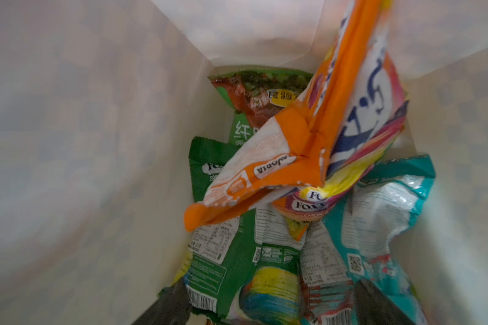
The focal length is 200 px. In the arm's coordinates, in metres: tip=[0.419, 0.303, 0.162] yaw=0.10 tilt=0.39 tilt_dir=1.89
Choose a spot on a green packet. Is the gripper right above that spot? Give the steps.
Green packet: at (233, 247)
Where the gripper would land: (281, 226)
Error right in the picture ≈ -0.043 m
Error up in the picture ≈ -0.018 m
Picture right, in the arm's axes = (cos(yaw), sin(yaw)) = (cos(0.10), sin(0.10)) = (0.995, 0.100)
Picture up, in the arm's axes = (-sin(yaw), cos(yaw)) = (-0.100, 0.995)
Move = error right * picture right + error up * picture up = -0.043 * (0.995, 0.100) + (-0.018) * (-0.100, 0.995) = (-0.041, -0.022) m
Target = tip + move = (0.419, 0.303) + (-0.041, -0.022) = (0.378, 0.281) m
Distance to move = sqrt((-0.041)^2 + (-0.022)^2) = 0.047 m
Lined up (within 0.02 m)? 0.047 >= 0.02, so no
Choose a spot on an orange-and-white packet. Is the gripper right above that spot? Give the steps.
Orange-and-white packet: at (296, 146)
Where the gripper would land: (281, 226)
Error right in the picture ≈ 0.010 m
Error up in the picture ≈ 0.062 m
Picture right, in the arm's axes = (cos(yaw), sin(yaw)) = (cos(0.10), sin(0.10)) = (0.995, 0.100)
Picture up, in the arm's axes = (-sin(yaw), cos(yaw)) = (-0.100, 0.995)
Move = error right * picture right + error up * picture up = 0.010 * (0.995, 0.100) + 0.062 * (-0.100, 0.995) = (0.004, 0.063) m
Target = tip + move = (0.419, 0.303) + (0.004, 0.063) = (0.423, 0.366) m
Distance to move = sqrt(0.004^2 + 0.063^2) = 0.063 m
Lined up (within 0.02 m)? 0.063 >= 0.02, so no
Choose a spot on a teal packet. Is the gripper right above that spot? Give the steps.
Teal packet: at (388, 216)
Where the gripper would land: (281, 226)
Error right in the picture ≈ 0.082 m
Error up in the picture ≈ 0.017 m
Picture right, in the arm's axes = (cos(yaw), sin(yaw)) = (cos(0.10), sin(0.10)) = (0.995, 0.100)
Picture up, in the arm's axes = (-sin(yaw), cos(yaw)) = (-0.100, 0.995)
Move = error right * picture right + error up * picture up = 0.082 * (0.995, 0.100) + 0.017 * (-0.100, 0.995) = (0.080, 0.025) m
Target = tip + move = (0.419, 0.303) + (0.080, 0.025) = (0.499, 0.328) m
Distance to move = sqrt(0.080^2 + 0.025^2) = 0.084 m
Lined up (within 0.02 m)? 0.084 >= 0.02, so no
